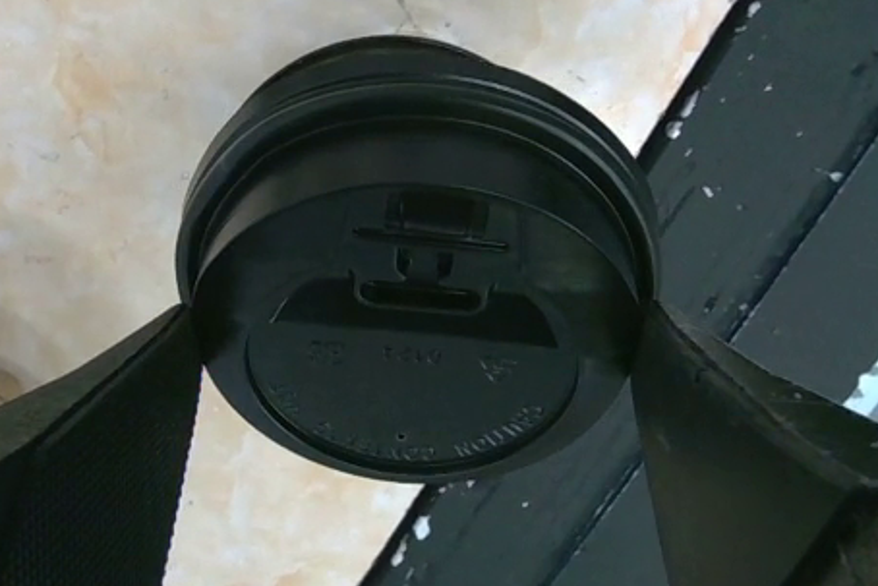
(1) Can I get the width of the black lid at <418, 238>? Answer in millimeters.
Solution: 77 millimetres
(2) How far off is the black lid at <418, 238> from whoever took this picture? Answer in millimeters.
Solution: 126 millimetres
